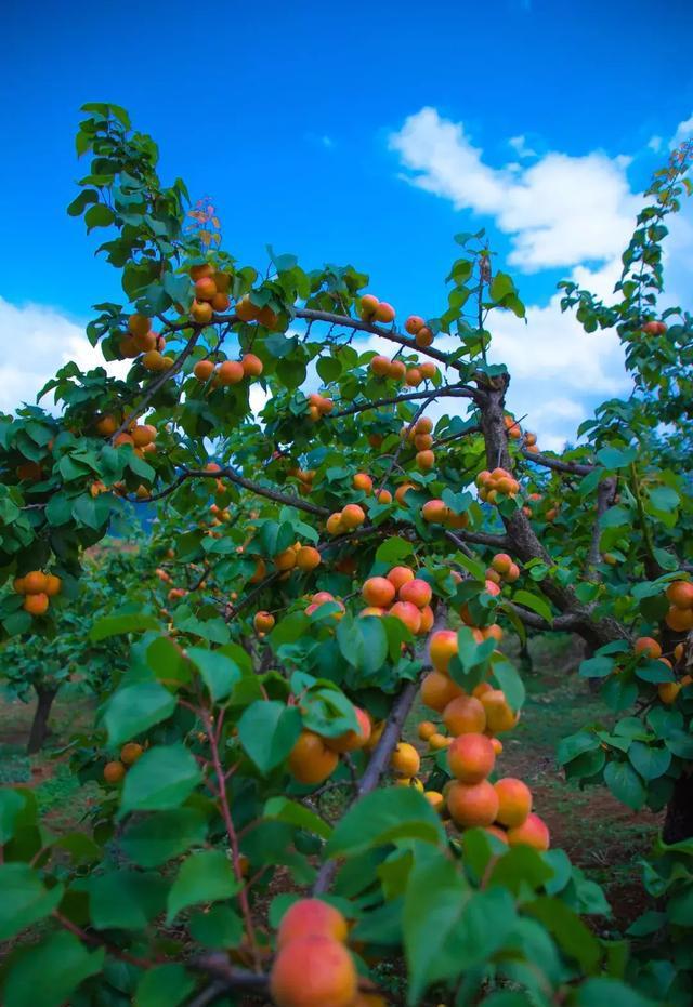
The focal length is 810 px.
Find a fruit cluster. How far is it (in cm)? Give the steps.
Pixel: (476, 754)
Edge pixels: (433, 635), (509, 843)
Size in pixels = √((509 - 433)² + (843 - 635)²) = 221 px
Actual size ≈ 19.2 cm
Distance from the camera = focal length · actual size / size in pixels = 810 · 19.2 / 221 = 70.4 cm
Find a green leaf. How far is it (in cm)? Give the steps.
Pixel: (386, 821)
Edge pixels: (329, 838), (433, 810)
Size in pixels = √((433 - 329)² + (838 - 810)²) = 108 px
Actual size ≈ 7.3 cm
Distance from the camera = focal length · actual size / size in pixels = 810 · 7.3 / 108 = 54.8 cm
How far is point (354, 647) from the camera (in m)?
0.787
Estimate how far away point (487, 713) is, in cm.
73.8
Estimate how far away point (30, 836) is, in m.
0.685
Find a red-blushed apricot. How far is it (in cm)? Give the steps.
Pixel: (312, 922)
Edge pixels: (279, 924), (345, 921)
Size in pixels = √((345 - 279)² + (924 - 921)²) = 66 px
Actual size ≈ 4.4 cm
Distance from the camera = focal length · actual size / size in pixels = 810 · 4.4 / 66 = 54.0 cm
